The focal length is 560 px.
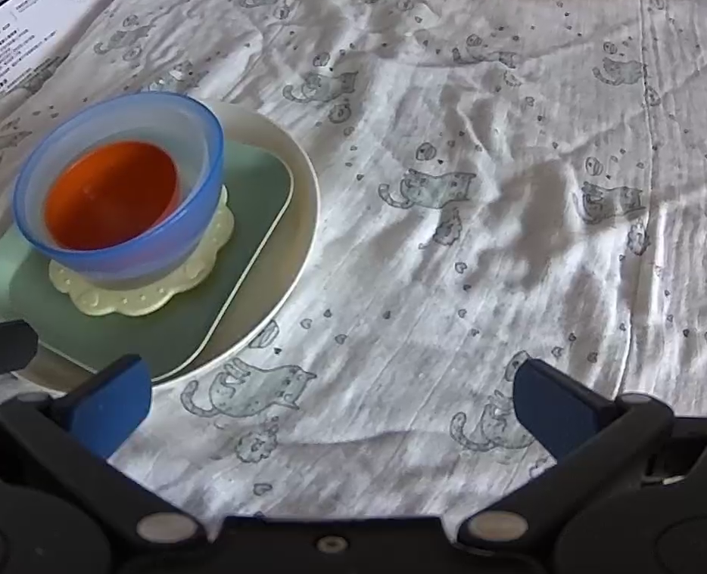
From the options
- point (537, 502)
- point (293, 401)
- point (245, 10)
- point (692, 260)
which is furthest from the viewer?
point (245, 10)

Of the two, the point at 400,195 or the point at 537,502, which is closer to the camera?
the point at 537,502

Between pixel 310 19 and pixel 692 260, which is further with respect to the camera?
pixel 310 19

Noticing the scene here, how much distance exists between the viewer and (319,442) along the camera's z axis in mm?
214

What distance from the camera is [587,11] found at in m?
0.38

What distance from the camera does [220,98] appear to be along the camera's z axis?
0.33 metres

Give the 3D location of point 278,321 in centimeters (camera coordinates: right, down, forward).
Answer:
(-3.2, 1.5, 24.5)

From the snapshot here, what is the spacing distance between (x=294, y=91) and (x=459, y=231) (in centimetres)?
14.5

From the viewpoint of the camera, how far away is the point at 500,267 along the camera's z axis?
0.846 ft

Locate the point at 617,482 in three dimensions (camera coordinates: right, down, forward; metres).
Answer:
(0.037, 0.028, 0.070)

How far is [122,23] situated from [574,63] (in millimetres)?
359

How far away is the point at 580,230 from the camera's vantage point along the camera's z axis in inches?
10.22

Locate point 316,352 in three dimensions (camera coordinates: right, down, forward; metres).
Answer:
(-0.015, 0.028, 0.236)

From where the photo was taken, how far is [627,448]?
0.07m

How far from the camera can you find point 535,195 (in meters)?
0.28

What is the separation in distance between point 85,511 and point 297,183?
0.721ft

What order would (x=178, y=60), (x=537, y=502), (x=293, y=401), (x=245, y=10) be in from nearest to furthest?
(x=537, y=502)
(x=293, y=401)
(x=178, y=60)
(x=245, y=10)

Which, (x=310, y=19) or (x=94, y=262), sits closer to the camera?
(x=94, y=262)

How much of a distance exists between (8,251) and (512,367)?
0.26 meters

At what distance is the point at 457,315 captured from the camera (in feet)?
0.80

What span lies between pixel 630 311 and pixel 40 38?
49.9 cm

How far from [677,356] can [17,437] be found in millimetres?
254

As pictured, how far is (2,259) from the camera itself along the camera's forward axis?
0.836ft
